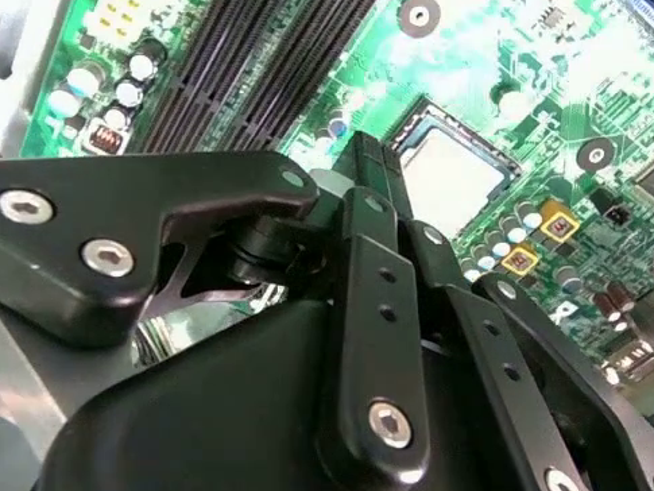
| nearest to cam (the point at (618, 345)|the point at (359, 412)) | the point at (359, 412) |
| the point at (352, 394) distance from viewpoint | 68 millimetres |
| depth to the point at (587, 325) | 220 millimetres |
